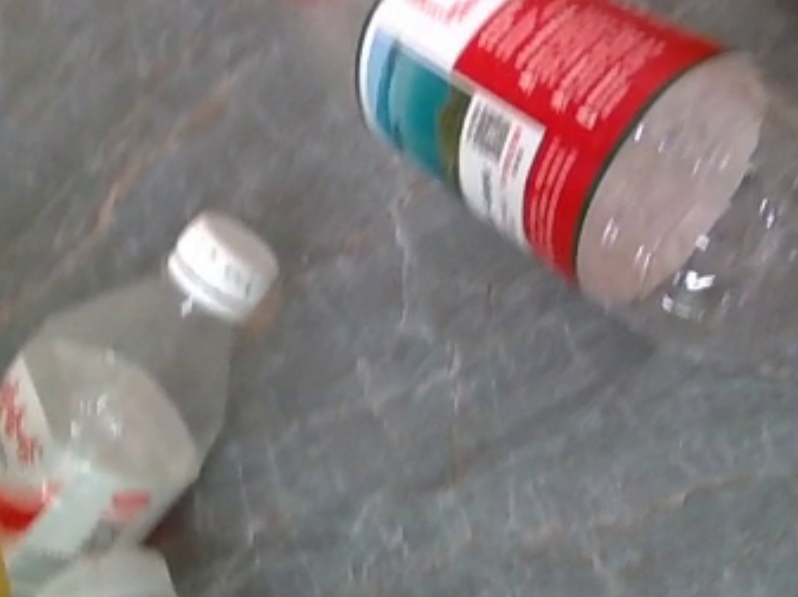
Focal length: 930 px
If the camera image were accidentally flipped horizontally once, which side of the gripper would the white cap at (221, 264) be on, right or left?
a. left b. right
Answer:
b.
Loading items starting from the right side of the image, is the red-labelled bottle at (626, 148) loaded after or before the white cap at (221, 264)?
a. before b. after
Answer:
a.
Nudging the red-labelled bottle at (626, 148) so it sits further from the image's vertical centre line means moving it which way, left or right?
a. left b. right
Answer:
b.
